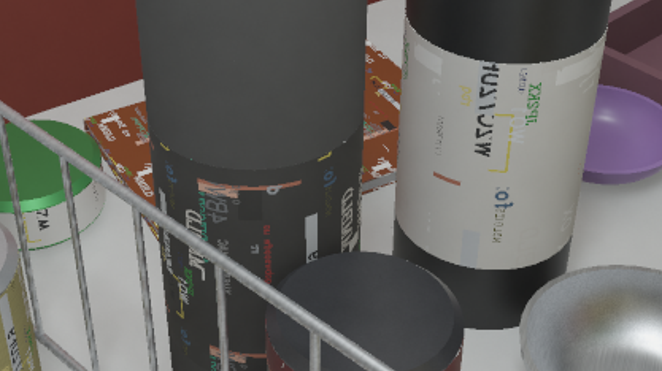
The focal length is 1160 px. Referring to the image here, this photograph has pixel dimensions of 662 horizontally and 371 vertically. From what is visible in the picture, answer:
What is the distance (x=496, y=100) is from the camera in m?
0.504

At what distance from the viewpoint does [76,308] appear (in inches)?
23.33

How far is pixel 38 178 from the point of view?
621 mm

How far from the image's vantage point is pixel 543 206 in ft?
1.788

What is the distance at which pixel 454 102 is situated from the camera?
1.678 feet

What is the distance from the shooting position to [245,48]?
1.311 feet

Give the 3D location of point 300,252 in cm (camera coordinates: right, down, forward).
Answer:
(-1.2, 2.7, 46.4)

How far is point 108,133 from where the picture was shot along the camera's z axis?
69.8cm

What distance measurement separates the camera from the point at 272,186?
17.26 inches

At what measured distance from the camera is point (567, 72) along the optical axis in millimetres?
501
